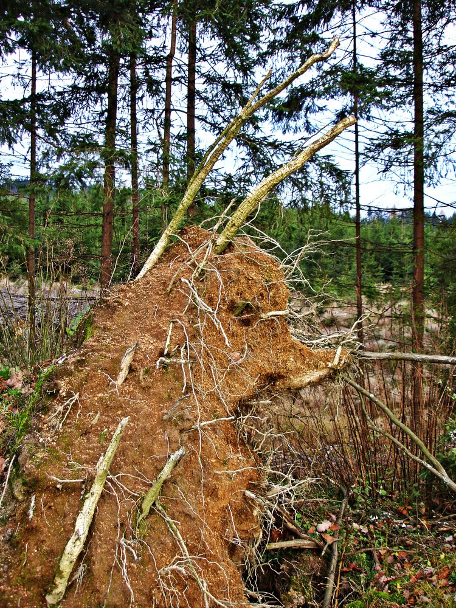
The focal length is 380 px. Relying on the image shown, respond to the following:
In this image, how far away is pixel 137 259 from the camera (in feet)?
22.0

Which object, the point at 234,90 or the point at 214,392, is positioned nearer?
the point at 214,392

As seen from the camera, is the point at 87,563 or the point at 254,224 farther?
the point at 254,224

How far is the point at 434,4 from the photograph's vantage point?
7.36 meters

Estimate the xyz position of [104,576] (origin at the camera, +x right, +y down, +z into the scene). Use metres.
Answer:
(-0.64, 1.42, 1.96)

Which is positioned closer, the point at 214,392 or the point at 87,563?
the point at 87,563

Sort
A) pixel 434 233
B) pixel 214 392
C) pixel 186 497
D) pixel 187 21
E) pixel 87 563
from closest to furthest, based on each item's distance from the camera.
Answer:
pixel 87 563 → pixel 186 497 → pixel 214 392 → pixel 187 21 → pixel 434 233

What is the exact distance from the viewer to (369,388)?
5.33 metres

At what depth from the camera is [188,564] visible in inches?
85.3

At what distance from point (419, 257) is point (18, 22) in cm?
802

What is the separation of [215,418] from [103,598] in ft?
4.19

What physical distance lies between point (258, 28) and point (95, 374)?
851 centimetres

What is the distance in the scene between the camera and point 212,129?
8.40m

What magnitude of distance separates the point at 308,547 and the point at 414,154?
702 cm

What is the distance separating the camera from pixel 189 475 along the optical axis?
2541mm

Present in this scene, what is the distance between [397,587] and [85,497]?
3.20 meters

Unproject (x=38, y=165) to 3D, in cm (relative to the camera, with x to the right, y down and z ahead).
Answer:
(-412, -301, 821)

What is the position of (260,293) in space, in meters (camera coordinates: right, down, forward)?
(0.31, -0.10, 3.62)

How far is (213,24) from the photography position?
7.34m

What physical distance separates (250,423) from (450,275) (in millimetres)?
6440

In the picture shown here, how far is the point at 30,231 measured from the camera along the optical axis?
29.0 feet

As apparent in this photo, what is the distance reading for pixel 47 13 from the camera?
6.63 m

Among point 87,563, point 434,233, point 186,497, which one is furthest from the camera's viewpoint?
point 434,233
